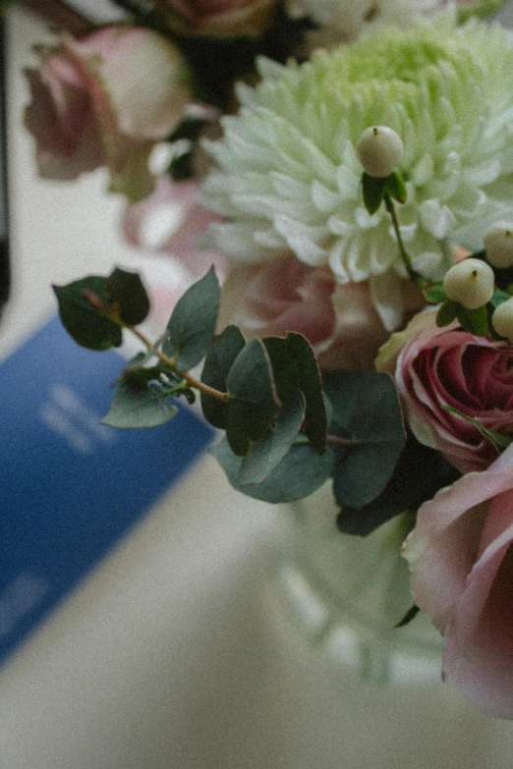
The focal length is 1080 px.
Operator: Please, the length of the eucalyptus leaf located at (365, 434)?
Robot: 4.1 centimetres
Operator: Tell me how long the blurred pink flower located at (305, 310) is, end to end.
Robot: 5.6 centimetres
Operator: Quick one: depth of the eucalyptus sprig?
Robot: 28.9 centimetres
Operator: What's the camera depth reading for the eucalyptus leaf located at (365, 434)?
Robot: 33.0 centimetres
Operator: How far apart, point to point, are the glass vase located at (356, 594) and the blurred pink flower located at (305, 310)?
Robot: 17.6 centimetres
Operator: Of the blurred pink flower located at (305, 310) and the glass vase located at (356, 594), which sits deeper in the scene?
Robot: The glass vase
